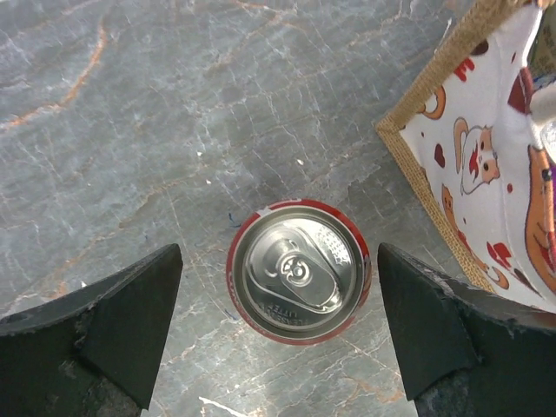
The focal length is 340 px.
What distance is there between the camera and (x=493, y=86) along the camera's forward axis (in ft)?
0.438

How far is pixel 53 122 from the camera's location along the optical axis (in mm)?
278

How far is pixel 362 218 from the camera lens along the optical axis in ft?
0.826

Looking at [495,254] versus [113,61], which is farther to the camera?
[113,61]

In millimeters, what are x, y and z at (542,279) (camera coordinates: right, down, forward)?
(91, 25, 118)

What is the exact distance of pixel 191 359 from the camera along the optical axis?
243 millimetres

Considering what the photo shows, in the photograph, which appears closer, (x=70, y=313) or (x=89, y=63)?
(x=70, y=313)

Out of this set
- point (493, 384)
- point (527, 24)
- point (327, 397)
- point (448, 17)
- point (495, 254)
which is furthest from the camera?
point (448, 17)

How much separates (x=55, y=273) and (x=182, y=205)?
11.1 centimetres

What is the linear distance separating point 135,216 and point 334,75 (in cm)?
19.2

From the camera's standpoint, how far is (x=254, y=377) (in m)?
0.239

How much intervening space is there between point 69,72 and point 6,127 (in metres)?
0.069

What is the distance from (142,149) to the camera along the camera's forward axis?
0.885ft

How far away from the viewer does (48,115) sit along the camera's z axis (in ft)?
0.915

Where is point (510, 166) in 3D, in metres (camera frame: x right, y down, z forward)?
(0.085, -0.016, 0.125)

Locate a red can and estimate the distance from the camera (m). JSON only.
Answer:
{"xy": [300, 272], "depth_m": 0.137}

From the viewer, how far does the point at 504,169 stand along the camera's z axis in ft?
0.426

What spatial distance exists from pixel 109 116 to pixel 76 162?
4.5 cm
